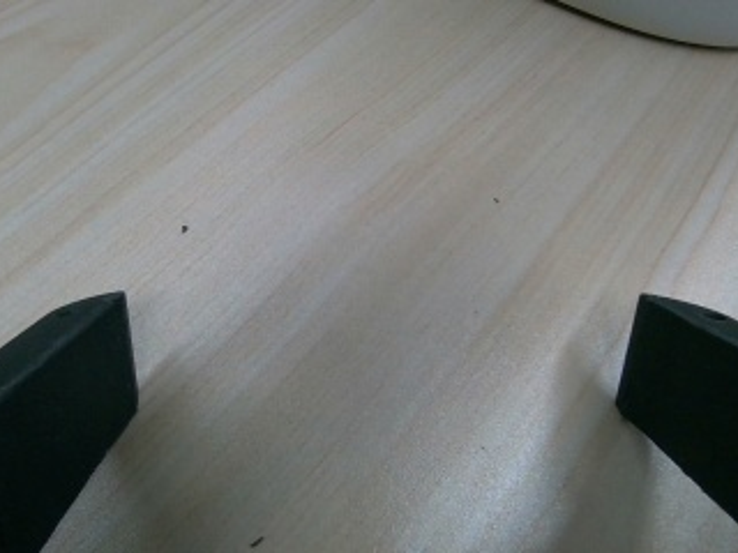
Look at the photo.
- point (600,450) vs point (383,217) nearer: point (600,450)
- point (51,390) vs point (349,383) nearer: point (51,390)
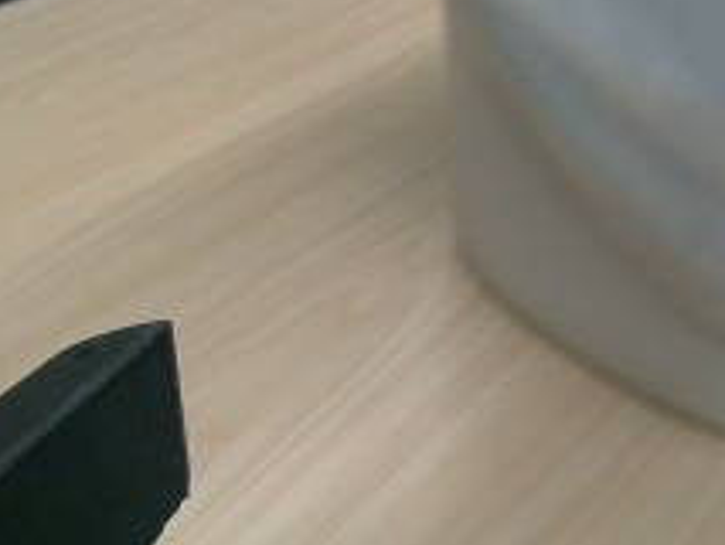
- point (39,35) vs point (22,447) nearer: point (22,447)
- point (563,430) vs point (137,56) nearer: point (563,430)
